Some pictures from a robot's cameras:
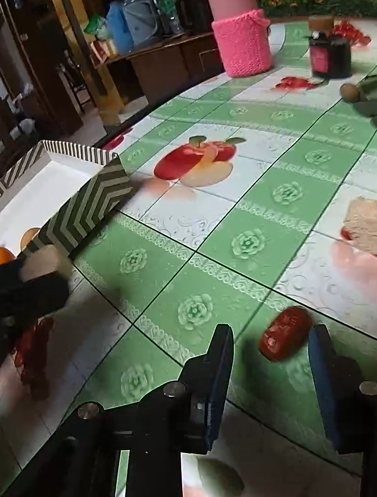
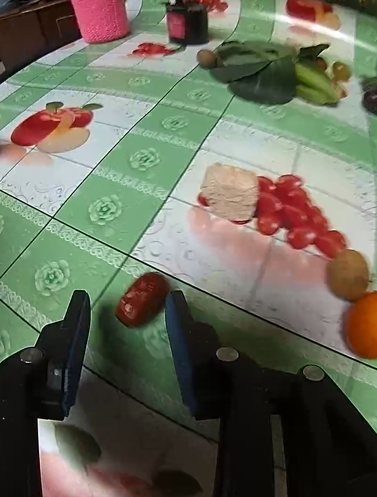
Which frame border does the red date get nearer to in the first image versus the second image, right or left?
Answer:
Right
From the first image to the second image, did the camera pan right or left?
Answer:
Right
